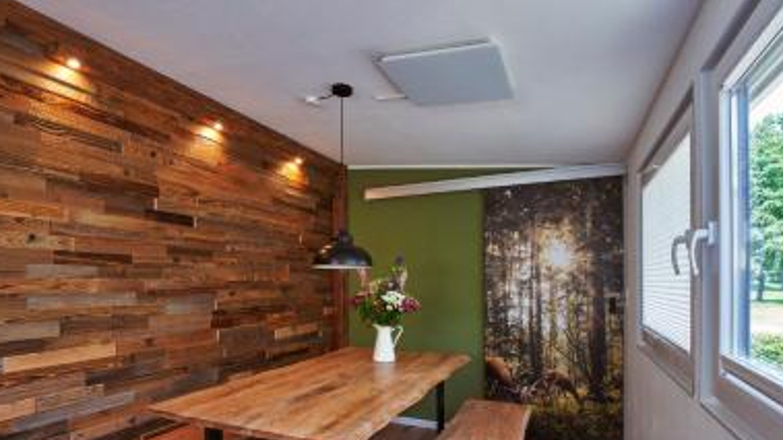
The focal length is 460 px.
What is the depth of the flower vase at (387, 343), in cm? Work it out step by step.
Opposite edges: (386, 325), (386, 363)
Physical size ≈ 25.1 cm
Apparent size = 363 − 325 = 38 px
Distance = focal length × physical size ÷ apparent size = 460 × 25.1 ÷ 38 = 303.8 cm
